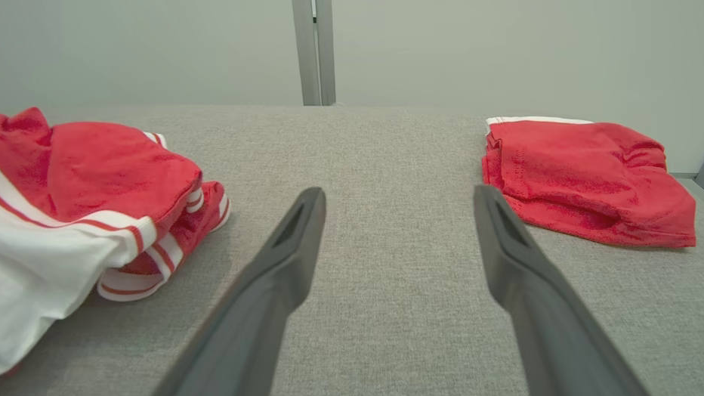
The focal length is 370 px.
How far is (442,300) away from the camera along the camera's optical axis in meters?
0.24

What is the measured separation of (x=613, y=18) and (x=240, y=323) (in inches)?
35.61

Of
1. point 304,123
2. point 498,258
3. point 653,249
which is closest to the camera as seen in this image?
point 498,258

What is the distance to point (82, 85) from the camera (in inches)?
32.30

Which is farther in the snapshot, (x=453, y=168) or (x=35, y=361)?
(x=453, y=168)

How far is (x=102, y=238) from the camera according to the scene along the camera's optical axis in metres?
0.19

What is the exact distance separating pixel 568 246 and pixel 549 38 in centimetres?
62.3

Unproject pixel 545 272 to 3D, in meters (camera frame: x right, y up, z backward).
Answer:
(0.039, -0.015, -0.074)

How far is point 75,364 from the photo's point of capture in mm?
217

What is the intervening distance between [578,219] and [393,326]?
0.572 feet

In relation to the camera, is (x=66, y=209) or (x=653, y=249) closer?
(x=66, y=209)

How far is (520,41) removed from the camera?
722mm

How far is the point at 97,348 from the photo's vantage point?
22.4 cm

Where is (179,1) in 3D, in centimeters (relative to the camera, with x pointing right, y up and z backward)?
(-33.2, 37.7, -71.1)

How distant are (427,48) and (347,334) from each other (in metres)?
0.67

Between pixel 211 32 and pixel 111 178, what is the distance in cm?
62.7

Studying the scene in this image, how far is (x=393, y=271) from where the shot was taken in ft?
0.84

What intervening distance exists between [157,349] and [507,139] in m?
0.30

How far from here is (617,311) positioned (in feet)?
0.75

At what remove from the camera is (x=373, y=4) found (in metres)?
0.70

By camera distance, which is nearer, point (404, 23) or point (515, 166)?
point (515, 166)

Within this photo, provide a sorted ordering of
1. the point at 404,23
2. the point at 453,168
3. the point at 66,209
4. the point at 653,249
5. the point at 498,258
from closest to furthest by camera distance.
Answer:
the point at 498,258 < the point at 66,209 < the point at 653,249 < the point at 453,168 < the point at 404,23

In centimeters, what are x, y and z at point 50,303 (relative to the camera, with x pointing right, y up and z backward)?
(-15.2, -5.3, -20.1)
